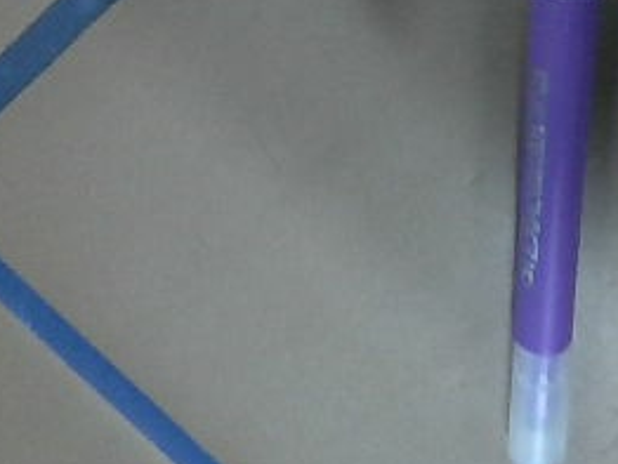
Range to pixel (x=135, y=43)? A rough figure will do.
=> Roughly 27 centimeters
Find the depth of pixel (x=107, y=34). A rough figure will do.
=> Roughly 27 centimeters
Checking: how far is pixel (x=463, y=335) from my camera right now? A rough figure will do.
=> Roughly 29 centimeters
What's the distance from my viewpoint to pixel (x=53, y=1)? A rough figure will do.
=> Roughly 27 centimeters
